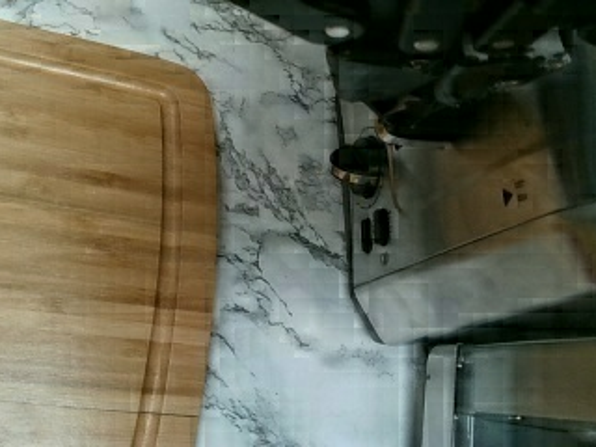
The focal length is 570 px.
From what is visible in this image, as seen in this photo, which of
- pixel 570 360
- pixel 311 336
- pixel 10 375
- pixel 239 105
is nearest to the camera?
pixel 570 360

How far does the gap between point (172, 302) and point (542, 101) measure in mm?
174

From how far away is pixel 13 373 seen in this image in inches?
9.14

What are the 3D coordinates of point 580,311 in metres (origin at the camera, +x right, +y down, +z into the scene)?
(0.089, 0.028, 0.184)

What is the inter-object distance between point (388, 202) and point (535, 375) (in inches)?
3.48

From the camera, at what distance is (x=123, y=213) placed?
0.26 m

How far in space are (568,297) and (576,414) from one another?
50 mm

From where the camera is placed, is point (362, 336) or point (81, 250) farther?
point (362, 336)

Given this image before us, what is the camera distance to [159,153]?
275mm

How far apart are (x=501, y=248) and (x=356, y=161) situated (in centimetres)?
9.5

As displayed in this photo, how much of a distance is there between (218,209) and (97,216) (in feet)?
0.20

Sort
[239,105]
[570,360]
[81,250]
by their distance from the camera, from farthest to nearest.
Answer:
[239,105] > [81,250] > [570,360]

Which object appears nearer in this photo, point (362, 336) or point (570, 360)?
point (570, 360)

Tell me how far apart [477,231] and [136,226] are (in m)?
0.15

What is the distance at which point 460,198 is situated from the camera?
0.20 metres

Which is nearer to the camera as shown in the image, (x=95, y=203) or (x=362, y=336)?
(x=95, y=203)

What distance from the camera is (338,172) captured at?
0.26 meters

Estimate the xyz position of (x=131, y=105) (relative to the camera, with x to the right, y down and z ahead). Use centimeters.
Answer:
(-8.0, -5.7, 27.7)

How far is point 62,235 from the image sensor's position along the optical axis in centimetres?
25.2

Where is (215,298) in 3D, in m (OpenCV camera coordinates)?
(-0.041, 0.037, 0.283)

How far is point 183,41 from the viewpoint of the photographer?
31.6 centimetres

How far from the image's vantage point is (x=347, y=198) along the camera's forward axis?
304mm

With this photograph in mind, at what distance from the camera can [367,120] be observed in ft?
0.89
